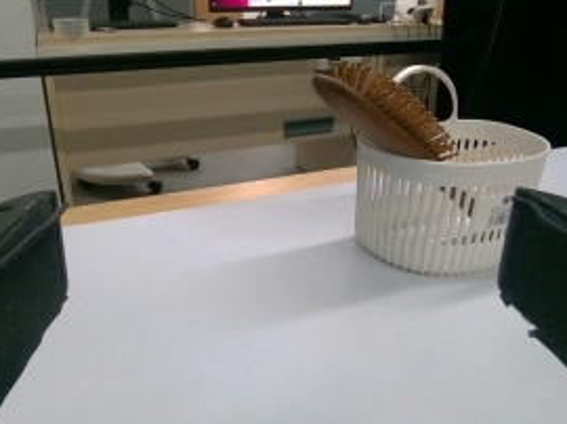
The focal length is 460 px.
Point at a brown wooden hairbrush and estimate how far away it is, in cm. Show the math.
Pixel: (393, 120)
Edges: (335, 68), (438, 160)
Size in pixels = sqrt((438 - 335)**2 + (160 - 68)**2) = 138 px
Actual size ~ 10.6 cm
Depth = focal length * actual size / size in pixels = 460 * 10.6 / 138 = 35.3 cm
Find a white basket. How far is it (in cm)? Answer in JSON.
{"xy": [433, 206], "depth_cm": 35.0}
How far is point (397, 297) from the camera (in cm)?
35.2
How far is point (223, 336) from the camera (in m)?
0.31
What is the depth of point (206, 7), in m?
1.83
